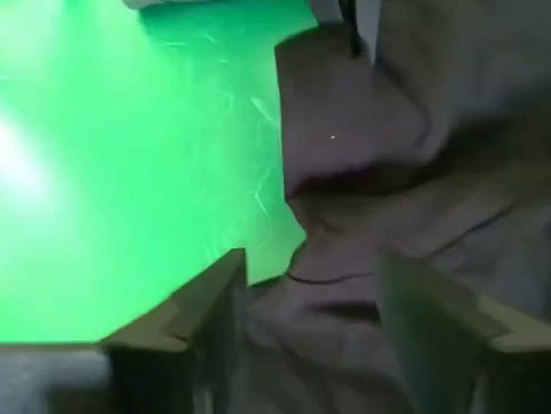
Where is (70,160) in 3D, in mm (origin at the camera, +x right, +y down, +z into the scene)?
(-159, -36, 287)

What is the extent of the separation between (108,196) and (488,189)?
0.772ft

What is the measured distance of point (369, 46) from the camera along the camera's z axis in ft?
0.523

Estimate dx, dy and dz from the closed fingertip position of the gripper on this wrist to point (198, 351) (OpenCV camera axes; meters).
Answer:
(-0.023, 0.005, -0.048)

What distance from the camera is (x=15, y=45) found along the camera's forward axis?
1.226 ft

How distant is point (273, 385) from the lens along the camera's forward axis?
0.604 ft

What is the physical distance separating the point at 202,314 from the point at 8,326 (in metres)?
0.241

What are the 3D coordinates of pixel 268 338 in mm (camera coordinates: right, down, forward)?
(-4, 68, 191)

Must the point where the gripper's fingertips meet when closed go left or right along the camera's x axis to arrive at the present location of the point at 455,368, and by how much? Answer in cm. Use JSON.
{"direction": "right", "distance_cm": 2.3}

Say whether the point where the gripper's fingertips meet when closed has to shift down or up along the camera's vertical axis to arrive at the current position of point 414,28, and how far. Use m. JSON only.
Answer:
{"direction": "up", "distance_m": 0.115}

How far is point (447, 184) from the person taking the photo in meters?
0.174

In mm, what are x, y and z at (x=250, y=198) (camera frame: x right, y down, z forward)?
(-16, -5, 238)

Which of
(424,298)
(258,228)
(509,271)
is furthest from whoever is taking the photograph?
(258,228)

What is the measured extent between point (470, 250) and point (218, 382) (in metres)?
0.132

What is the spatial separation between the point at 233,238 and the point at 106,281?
87mm

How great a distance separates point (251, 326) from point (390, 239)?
85 mm

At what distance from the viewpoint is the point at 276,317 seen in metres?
0.184

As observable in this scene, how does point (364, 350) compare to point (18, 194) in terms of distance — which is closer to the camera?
point (364, 350)

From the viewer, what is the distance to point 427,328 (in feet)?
0.251

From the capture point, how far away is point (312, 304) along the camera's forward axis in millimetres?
175

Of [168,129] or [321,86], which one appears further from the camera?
[168,129]

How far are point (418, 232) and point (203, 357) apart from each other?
0.127 meters

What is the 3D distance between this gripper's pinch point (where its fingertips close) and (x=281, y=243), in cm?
10.9

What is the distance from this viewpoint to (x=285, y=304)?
181mm

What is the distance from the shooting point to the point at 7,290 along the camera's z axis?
249 millimetres

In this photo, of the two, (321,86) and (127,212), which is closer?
(321,86)

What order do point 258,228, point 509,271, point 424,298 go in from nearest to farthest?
point 424,298
point 509,271
point 258,228
